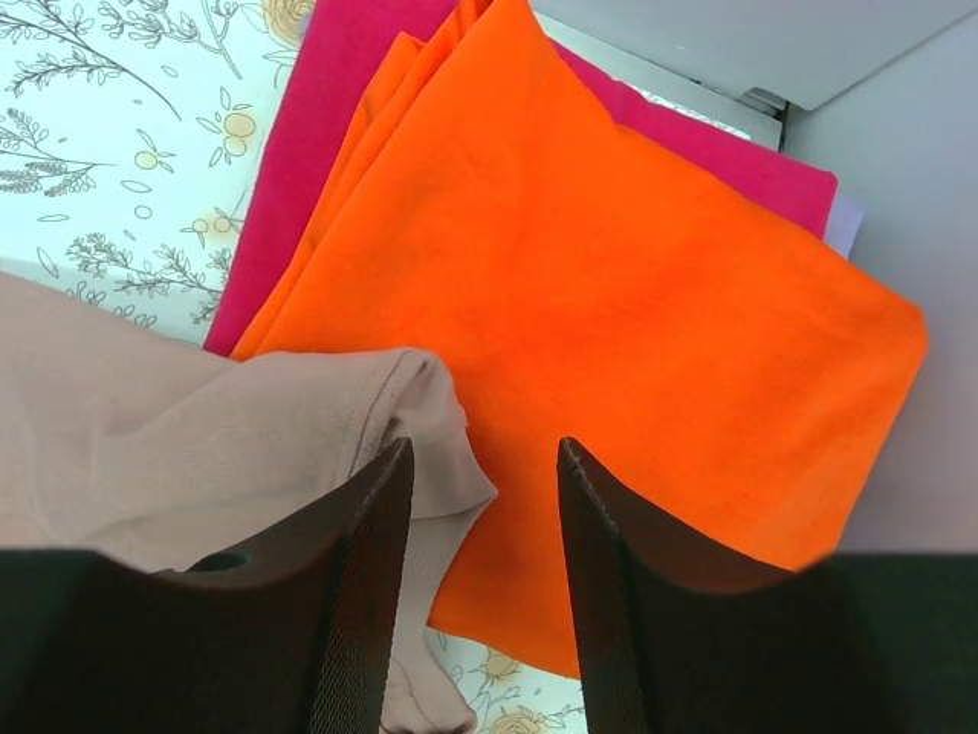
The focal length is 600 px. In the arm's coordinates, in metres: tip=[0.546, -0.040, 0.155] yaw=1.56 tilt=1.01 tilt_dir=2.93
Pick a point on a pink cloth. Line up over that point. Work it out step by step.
Pink cloth: at (347, 42)
Spot straight below the gripper: (465, 449)
Error right in the image: about -0.033 m
Error up in the image: about 0.134 m
Image right, in the arm's axes = (cos(yaw), sin(yaw)) = (cos(1.56), sin(1.56)) = (0.011, 1.000)
Image up, in the arm's axes = (-sin(yaw), cos(yaw)) = (-1.000, 0.011)
Move = error right * image right + error up * image up = -0.033 * (0.011, 1.000) + 0.134 * (-1.000, 0.011) = (-0.134, -0.032) m
Goal = tip + move = (0.546, -0.040) + (-0.134, -0.032) = (0.412, -0.072) m
Distance to move = sqrt((-0.134)^2 + (-0.032)^2) = 0.138 m
Lined up before moving (within 0.02 m)? 0.138 >= 0.02, so no
